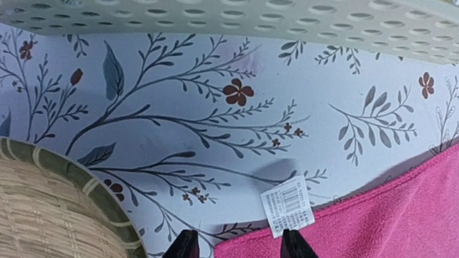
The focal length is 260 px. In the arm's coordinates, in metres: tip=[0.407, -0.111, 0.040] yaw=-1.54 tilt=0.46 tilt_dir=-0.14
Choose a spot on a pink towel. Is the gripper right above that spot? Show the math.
Pink towel: pixel (406, 237)
Spot straight below the gripper: (234, 207)
Offset right in the picture ≈ 0.122 m
Offset up in the picture ≈ -0.039 m
Picture right, in the arm's axes = (cos(yaw), sin(yaw)) = (cos(-1.54), sin(-1.54)) = (0.031, -1.000)
Picture up, in the arm's axes = (-sin(yaw), cos(yaw)) = (1.000, 0.031)
Move = offset right × picture right + offset up × picture up = 0.122 × (0.031, -1.000) + (-0.039) × (1.000, 0.031) = (-0.035, -0.123) m
New position = tip + move = (0.407, -0.111) + (-0.035, -0.123) = (0.372, -0.234) m
Length of the move = √((-0.035)² + (-0.123)²) = 0.128 m
Lined up (within 0.02 m)? 0.128 ≥ 0.02, so no
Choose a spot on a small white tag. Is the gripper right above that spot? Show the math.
Small white tag: pixel (285, 203)
Spot straight below the gripper: (234, 207)
Offset right in the picture ≈ 0.028 m
Offset up in the picture ≈ 0.001 m
Picture right, in the arm's axes = (cos(yaw), sin(yaw)) = (cos(-1.54), sin(-1.54)) = (0.031, -1.000)
Picture up, in the arm's axes = (-sin(yaw), cos(yaw)) = (1.000, 0.031)
Move = offset right × picture right + offset up × picture up = 0.028 × (0.031, -1.000) + 0.001 × (1.000, 0.031) = (0.002, -0.028) m
New position = tip + move = (0.407, -0.111) + (0.002, -0.028) = (0.409, -0.139) m
Length of the move = √(0.002² + (-0.028)²) = 0.028 m
Lined up (within 0.02 m)? 0.028 ≥ 0.02, so no
